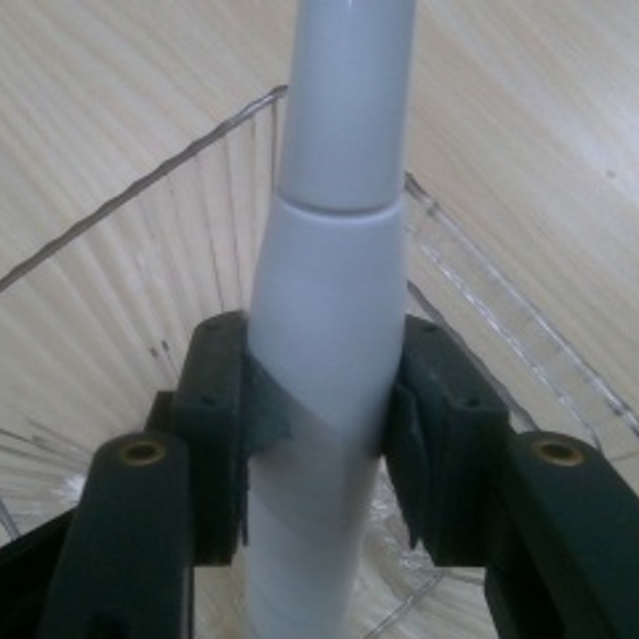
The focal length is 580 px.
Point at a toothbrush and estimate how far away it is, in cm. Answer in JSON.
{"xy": [328, 286], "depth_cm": 8.1}
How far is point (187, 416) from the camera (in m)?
0.074
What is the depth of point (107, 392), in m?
0.200
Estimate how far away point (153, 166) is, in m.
0.232
